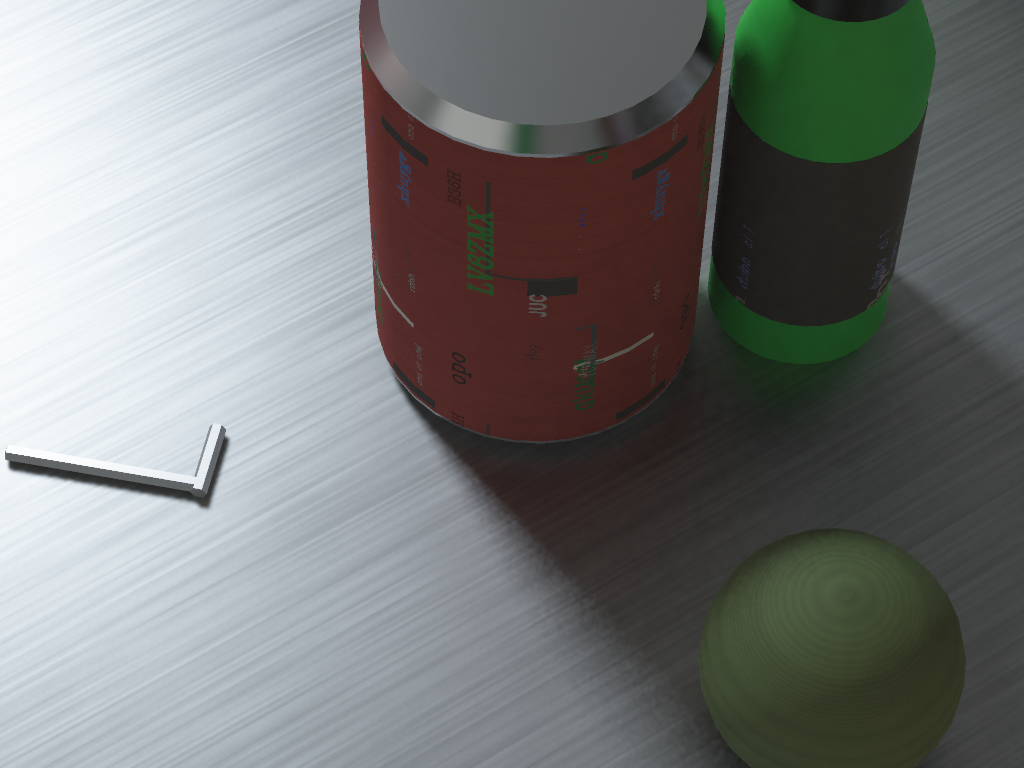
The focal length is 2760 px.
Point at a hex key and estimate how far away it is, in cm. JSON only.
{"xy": [131, 472], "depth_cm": 61.6}
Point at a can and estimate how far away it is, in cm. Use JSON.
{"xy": [538, 202], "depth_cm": 54.9}
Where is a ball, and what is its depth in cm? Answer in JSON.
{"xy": [832, 655], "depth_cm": 53.6}
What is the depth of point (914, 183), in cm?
66.9
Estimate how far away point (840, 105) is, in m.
0.565
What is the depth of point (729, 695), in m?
0.548
